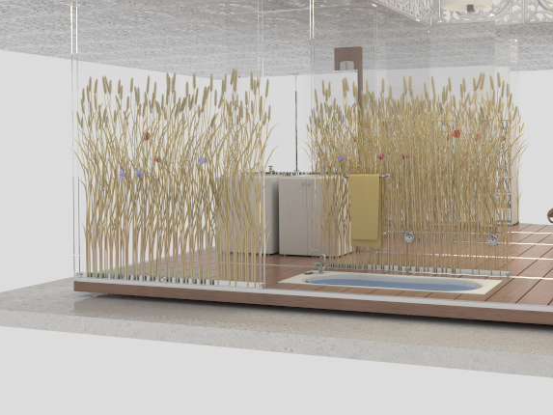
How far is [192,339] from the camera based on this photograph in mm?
6245

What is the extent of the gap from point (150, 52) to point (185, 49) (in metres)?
0.34

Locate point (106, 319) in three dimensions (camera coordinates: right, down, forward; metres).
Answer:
(-1.27, 0.84, 6.57)

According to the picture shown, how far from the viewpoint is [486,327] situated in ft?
19.6

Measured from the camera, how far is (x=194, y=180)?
6.94m

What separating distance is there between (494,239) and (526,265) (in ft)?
2.73

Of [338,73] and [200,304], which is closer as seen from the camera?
[200,304]

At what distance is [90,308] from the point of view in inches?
276

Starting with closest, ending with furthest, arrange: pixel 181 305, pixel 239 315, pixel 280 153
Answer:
pixel 239 315, pixel 181 305, pixel 280 153

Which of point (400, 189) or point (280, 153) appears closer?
point (400, 189)

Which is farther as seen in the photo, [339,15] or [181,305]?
[339,15]

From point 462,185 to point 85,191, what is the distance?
323 cm

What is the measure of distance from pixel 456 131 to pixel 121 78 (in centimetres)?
287

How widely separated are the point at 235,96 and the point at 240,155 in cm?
47

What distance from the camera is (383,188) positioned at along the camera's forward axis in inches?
297

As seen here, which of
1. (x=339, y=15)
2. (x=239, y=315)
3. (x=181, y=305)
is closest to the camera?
(x=239, y=315)

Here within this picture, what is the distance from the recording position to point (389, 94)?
7.47 metres

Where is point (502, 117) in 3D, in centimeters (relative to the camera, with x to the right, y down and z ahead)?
(189, -75, 705)

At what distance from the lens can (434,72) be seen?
7.27 m

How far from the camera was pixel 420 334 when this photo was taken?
5.80 m

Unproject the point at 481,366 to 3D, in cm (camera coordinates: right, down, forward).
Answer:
(127, 99, 533)

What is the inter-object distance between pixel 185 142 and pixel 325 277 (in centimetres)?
171

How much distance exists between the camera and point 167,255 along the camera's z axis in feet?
23.3
